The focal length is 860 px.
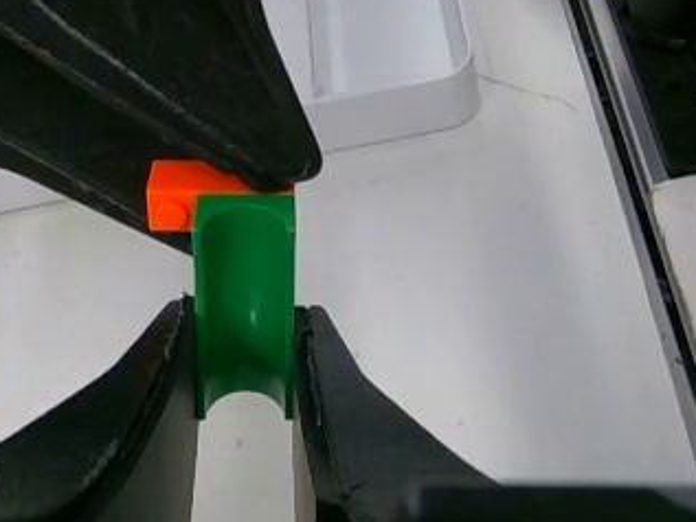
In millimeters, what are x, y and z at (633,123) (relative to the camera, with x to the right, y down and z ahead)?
(142, -69, 437)

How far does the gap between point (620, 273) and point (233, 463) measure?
1.127 ft

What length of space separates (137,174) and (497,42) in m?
0.379

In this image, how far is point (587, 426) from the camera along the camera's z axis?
0.375 metres

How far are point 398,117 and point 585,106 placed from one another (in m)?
0.097

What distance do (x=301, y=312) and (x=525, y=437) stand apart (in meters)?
0.262

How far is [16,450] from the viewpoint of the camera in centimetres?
7.9

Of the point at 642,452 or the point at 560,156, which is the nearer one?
the point at 642,452

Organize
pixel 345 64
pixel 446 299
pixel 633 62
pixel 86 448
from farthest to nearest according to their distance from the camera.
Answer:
pixel 345 64
pixel 633 62
pixel 446 299
pixel 86 448

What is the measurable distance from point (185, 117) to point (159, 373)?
42 millimetres

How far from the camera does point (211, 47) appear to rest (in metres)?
0.135

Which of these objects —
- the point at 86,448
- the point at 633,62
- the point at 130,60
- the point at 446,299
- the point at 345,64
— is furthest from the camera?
the point at 345,64

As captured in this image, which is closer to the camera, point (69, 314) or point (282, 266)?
point (282, 266)

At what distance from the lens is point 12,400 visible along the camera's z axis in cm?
44.3

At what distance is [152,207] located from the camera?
0.136m

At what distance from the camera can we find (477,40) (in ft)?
1.623

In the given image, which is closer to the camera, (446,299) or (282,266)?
(282,266)

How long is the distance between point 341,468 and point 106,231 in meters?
0.427

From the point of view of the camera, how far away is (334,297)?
431 mm

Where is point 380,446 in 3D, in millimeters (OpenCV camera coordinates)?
(3, 19, 88)

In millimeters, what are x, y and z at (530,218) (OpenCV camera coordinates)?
(89, -21, 430)

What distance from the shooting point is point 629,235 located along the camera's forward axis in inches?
16.32

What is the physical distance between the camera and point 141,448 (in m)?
0.086
